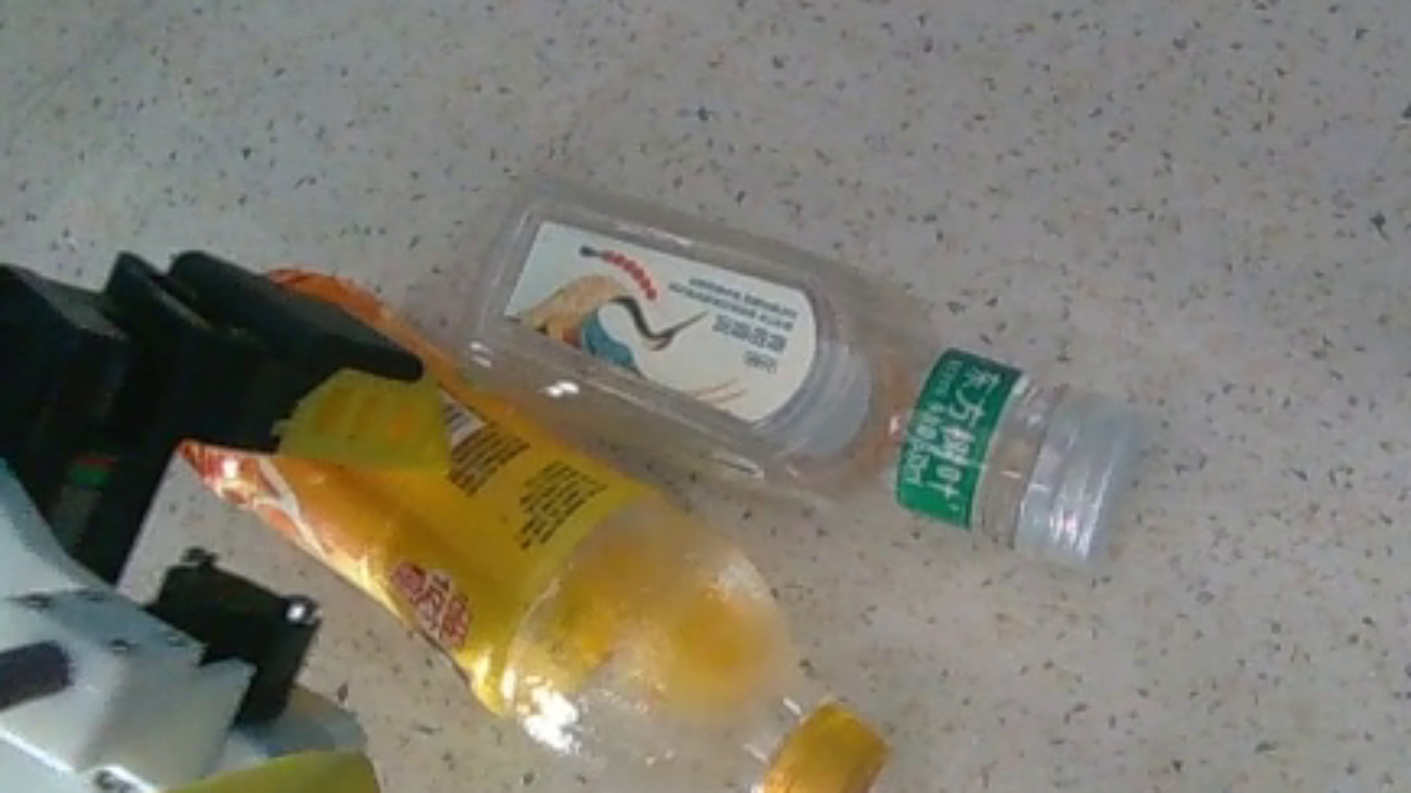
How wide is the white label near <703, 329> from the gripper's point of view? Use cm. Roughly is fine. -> roughly 3 centimetres
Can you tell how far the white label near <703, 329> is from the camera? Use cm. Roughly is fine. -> I'd say 29 centimetres.
